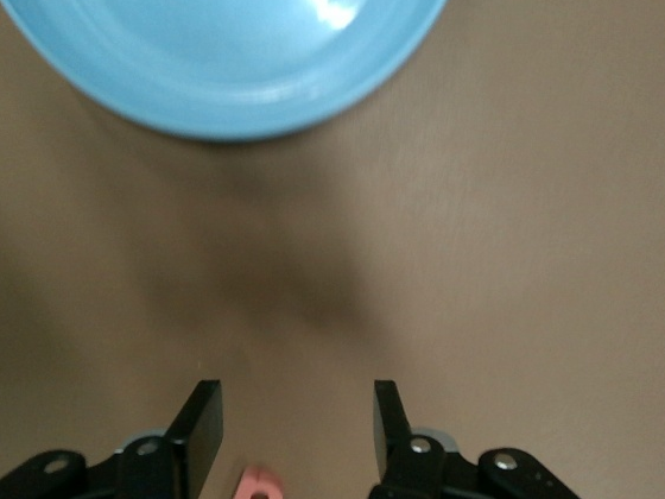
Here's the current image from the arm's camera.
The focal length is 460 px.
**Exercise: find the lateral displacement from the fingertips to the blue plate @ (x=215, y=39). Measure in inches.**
1.5 in to the left

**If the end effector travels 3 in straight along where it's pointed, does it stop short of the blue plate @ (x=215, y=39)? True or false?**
False

